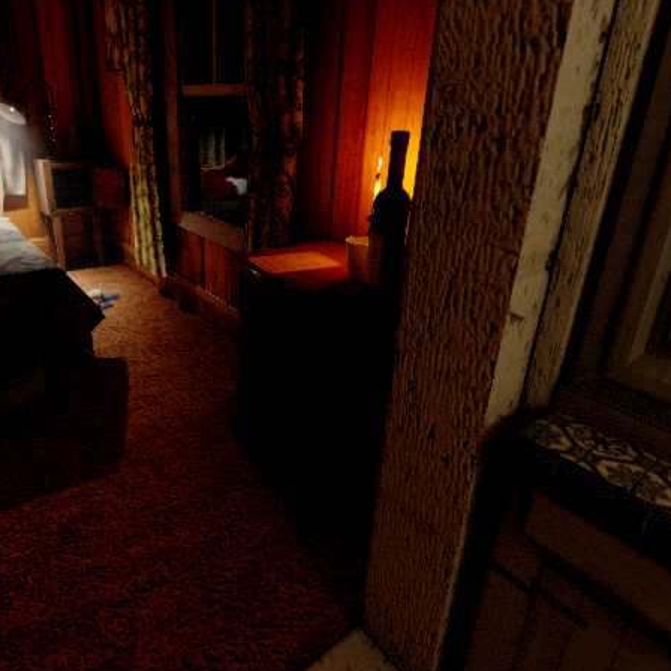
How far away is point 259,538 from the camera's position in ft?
5.40

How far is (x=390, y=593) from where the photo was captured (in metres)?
1.25

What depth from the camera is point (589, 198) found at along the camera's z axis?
823mm

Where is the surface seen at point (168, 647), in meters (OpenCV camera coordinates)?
(-0.44, 0.81, 1.30)

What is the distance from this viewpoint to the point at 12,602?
1.35 meters

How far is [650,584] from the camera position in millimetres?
771

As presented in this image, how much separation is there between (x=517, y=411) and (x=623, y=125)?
0.54 meters

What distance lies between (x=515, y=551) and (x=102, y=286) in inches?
138

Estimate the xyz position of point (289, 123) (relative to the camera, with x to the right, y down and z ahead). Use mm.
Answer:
(-193, -884, 1905)

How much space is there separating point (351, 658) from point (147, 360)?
186 centimetres

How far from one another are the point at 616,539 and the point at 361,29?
1.73 meters

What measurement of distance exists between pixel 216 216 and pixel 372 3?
1.57 m

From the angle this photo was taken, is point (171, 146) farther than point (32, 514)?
Yes

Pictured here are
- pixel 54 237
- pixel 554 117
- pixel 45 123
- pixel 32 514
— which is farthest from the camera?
pixel 54 237

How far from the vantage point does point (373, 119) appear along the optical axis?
5.77 feet

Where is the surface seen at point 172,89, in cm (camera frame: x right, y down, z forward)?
(-101, -153, 276)

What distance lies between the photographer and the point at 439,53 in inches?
30.9

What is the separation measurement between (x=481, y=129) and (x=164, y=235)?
306cm

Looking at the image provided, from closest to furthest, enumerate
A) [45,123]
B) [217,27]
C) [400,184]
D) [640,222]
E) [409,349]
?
1. [640,222]
2. [409,349]
3. [400,184]
4. [217,27]
5. [45,123]

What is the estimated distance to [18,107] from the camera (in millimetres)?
3108

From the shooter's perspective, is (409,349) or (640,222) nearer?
(640,222)

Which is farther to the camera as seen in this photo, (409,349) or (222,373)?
(222,373)

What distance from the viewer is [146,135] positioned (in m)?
2.93
